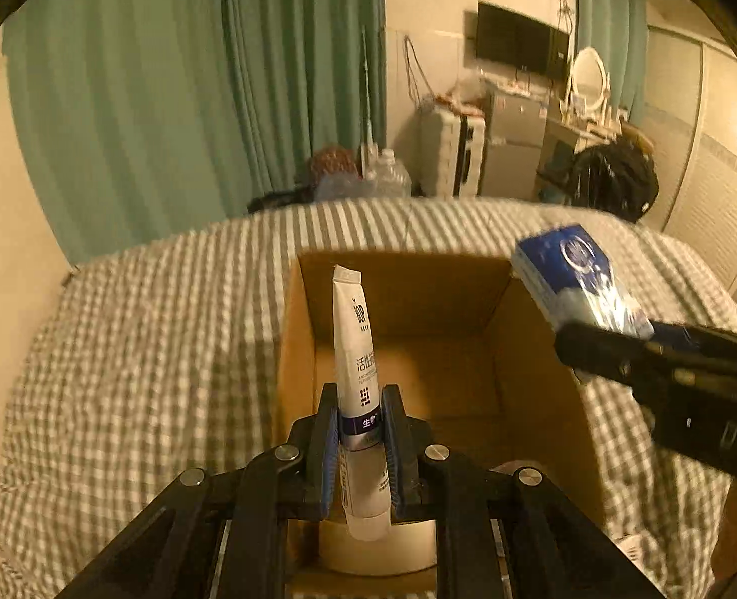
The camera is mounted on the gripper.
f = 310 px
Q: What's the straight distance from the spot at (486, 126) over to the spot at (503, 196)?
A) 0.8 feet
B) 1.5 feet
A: B) 1.5 feet
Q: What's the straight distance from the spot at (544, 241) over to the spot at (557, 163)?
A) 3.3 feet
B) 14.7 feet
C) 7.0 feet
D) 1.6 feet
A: C) 7.0 feet
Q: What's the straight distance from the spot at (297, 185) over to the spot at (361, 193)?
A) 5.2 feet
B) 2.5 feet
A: B) 2.5 feet
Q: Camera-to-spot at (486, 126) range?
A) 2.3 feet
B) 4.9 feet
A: B) 4.9 feet
